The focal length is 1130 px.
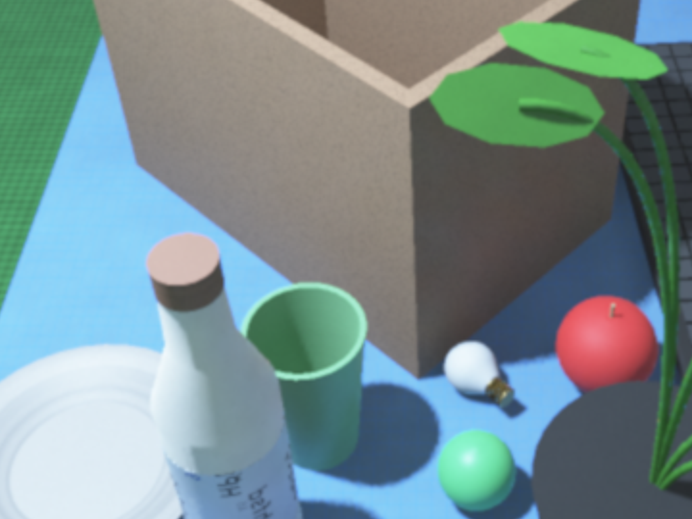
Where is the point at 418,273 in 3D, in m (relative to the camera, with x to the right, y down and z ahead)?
(0.042, 0.008, 0.649)

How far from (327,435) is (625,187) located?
1.054 ft

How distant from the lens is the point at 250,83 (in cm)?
67.0

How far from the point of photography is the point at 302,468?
2.227 ft

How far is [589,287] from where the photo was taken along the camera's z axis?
0.762 m

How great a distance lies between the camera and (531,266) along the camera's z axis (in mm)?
750

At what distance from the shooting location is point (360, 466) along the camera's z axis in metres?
0.678

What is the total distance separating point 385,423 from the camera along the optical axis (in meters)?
0.697

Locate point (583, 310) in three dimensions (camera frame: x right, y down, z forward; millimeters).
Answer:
(144, 31, 678)

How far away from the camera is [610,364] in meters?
0.659

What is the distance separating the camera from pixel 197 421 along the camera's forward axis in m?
0.523

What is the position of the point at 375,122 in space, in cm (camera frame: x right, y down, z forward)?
(1.6, -7.2, 59.0)

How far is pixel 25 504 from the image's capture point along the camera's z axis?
2.210 feet
